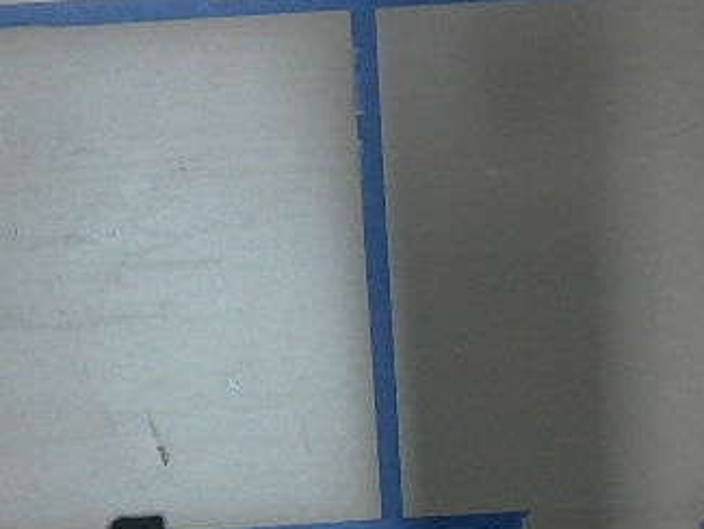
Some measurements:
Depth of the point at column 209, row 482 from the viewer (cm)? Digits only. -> 46.9
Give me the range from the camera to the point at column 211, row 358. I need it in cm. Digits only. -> 45.2
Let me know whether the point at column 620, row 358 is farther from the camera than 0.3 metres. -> Yes
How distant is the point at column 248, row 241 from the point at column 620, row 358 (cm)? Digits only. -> 17.3
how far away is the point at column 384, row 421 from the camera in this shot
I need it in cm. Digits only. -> 45.9
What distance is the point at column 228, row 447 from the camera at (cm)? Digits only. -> 46.4
